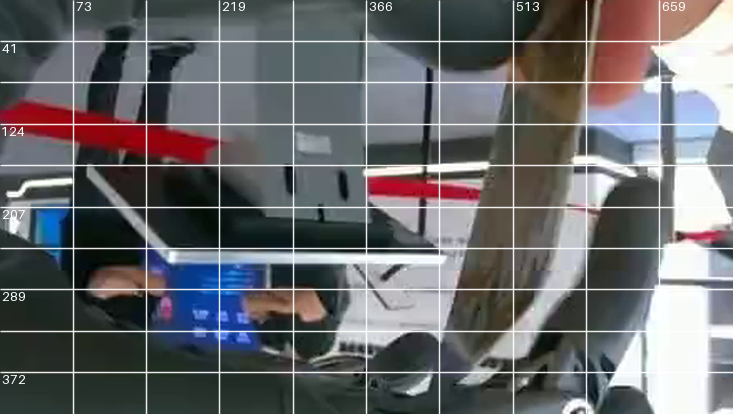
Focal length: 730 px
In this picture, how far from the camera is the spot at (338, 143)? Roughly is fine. about 1203 mm
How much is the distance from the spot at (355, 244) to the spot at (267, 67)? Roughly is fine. about 302 mm
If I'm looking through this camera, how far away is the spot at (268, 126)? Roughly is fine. about 1121 mm
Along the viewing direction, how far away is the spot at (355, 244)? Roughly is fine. about 1175 mm
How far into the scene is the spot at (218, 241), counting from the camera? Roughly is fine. about 1011 mm
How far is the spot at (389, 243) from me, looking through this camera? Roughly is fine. about 1220 mm
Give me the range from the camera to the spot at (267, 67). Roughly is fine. about 1129 mm
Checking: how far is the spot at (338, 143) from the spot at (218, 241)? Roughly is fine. about 287 mm
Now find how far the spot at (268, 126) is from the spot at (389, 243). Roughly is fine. about 274 mm
